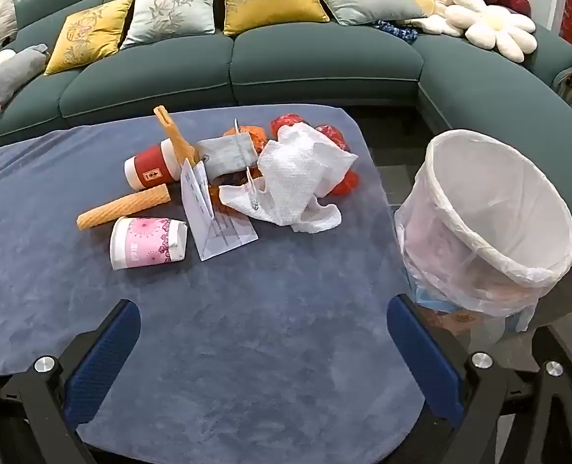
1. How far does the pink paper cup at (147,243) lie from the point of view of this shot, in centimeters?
33.2
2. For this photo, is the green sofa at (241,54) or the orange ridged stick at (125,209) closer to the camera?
orange ridged stick
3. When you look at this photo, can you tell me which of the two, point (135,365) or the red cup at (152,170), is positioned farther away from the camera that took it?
red cup at (152,170)
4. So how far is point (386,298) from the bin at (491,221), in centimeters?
28.1
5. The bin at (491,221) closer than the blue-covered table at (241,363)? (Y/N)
N
